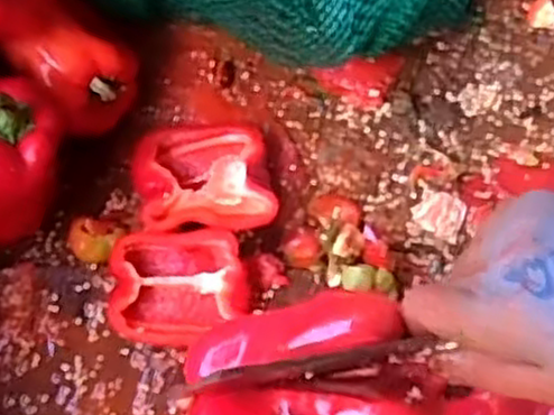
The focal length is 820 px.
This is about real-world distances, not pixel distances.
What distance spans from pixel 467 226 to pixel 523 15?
0.171m

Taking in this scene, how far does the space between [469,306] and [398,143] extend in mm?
264

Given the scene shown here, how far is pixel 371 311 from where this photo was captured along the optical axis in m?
0.354

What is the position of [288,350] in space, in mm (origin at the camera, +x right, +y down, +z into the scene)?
(5, 61, 349)

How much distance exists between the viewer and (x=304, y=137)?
0.596 m

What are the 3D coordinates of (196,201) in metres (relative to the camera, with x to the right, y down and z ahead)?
(-0.054, -0.004, 0.544)

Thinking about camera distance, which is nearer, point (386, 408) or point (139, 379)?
point (386, 408)

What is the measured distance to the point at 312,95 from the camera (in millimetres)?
601

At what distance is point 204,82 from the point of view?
0.597 metres

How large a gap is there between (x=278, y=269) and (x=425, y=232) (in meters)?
0.109

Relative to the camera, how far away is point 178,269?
534 millimetres

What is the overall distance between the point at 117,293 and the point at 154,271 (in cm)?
2.9

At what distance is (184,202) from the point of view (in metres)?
0.543

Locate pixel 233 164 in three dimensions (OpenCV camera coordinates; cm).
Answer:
(-3.0, -2.9, 55.5)

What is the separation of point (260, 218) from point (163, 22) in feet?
0.566

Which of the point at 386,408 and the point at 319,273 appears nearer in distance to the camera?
the point at 386,408

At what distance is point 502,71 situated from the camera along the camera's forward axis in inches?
24.15

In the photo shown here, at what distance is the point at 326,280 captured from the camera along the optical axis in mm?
545

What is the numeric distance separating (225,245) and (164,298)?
54 mm

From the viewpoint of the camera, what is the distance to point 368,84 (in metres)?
0.599

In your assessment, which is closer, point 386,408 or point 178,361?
point 386,408
